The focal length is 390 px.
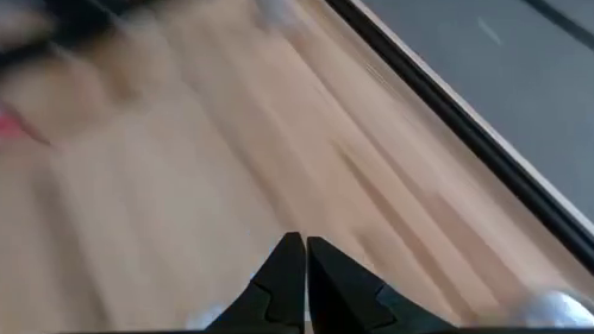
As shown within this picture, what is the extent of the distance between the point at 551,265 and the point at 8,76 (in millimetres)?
819

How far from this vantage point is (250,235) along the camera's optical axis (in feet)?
1.48

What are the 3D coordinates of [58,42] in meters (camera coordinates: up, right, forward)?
(0.213, -0.406, 0.640)

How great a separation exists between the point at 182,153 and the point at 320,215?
0.21 metres

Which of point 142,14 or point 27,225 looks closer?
point 27,225

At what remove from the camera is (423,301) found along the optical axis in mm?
403

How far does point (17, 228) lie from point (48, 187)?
0.07 meters

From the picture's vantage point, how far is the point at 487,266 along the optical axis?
1.366ft

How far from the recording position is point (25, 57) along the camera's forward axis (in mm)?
622

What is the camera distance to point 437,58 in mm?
1734

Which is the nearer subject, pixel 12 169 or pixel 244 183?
pixel 244 183

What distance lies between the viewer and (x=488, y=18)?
6.029ft

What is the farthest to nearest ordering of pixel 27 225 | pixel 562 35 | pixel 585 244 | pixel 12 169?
pixel 562 35 → pixel 12 169 → pixel 27 225 → pixel 585 244

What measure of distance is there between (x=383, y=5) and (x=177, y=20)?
1.52 metres

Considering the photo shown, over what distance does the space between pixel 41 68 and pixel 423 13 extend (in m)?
1.72

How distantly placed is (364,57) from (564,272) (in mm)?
369

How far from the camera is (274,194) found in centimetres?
47.9

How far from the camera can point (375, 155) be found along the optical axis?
0.50 meters

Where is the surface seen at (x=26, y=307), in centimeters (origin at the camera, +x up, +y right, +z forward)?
(-16.5, -31.7, 42.4)

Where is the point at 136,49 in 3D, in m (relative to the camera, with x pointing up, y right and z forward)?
(0.195, -0.266, 0.630)

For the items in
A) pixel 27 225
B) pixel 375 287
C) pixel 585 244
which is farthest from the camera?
pixel 27 225

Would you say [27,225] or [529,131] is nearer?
[27,225]

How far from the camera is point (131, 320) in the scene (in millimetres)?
409
